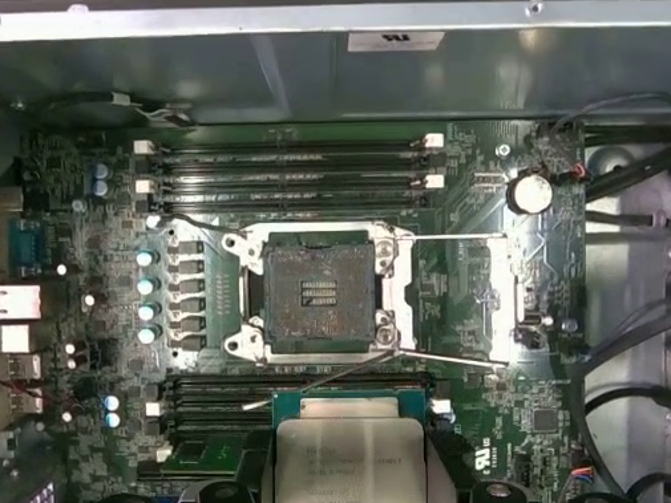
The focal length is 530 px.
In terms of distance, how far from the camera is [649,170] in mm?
291

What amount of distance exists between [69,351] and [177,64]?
166 millimetres

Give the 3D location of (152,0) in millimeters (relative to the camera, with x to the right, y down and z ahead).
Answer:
(-46, -64, 131)

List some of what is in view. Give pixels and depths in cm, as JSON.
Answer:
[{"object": "chip", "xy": [348, 475], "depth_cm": 15.3}, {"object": "socket", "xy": [319, 289], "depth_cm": 27.8}]

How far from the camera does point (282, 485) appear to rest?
0.154m

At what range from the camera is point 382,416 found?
157 mm

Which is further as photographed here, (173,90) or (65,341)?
(65,341)

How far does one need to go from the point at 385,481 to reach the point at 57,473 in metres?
0.214

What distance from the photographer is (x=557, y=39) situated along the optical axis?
170 millimetres

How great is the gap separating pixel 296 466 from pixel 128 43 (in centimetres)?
12.8

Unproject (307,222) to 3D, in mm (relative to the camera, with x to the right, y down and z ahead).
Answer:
(-15, -16, 281)

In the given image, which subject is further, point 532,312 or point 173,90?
point 532,312

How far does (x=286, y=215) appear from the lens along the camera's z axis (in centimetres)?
28.1

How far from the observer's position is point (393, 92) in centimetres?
23.4

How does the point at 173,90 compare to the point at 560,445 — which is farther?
the point at 560,445

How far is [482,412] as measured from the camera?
0.945ft

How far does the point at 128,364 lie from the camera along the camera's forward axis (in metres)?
0.283

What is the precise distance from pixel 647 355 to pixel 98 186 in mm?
316
